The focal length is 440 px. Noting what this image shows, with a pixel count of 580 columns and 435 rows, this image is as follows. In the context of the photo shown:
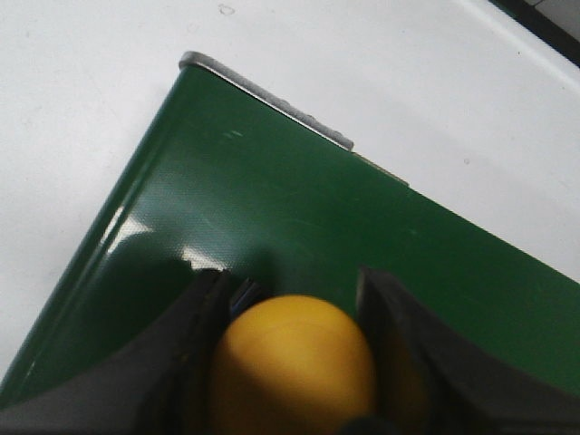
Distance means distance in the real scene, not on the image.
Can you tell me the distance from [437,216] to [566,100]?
207 mm

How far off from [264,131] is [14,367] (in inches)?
4.93

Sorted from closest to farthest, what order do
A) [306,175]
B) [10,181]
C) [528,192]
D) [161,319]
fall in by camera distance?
[161,319], [306,175], [10,181], [528,192]

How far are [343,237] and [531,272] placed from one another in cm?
10.0

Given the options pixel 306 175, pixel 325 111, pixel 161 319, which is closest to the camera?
pixel 161 319

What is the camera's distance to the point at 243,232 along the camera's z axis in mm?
180

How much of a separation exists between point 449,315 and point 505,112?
0.587 feet

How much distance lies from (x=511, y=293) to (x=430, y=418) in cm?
16.2

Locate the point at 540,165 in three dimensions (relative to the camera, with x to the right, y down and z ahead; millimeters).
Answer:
(178, -23, 320)

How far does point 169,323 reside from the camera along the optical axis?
9.2 centimetres

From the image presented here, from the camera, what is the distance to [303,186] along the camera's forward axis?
0.622 ft

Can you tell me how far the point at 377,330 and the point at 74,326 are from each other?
110 millimetres

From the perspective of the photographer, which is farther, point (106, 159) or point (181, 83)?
point (106, 159)

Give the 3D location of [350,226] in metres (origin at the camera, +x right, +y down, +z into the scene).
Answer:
(0.026, 0.013, 0.194)

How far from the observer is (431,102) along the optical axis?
29.9cm

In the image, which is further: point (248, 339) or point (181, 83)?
point (181, 83)

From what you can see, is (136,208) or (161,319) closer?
(161,319)

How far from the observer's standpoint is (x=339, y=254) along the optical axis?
7.52 inches

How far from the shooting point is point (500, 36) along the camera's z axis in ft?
1.063

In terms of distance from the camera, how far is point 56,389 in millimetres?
69

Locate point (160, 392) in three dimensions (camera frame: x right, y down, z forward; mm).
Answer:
(-19, 29, 67)

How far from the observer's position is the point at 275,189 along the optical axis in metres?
0.186

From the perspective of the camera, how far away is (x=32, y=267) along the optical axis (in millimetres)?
217
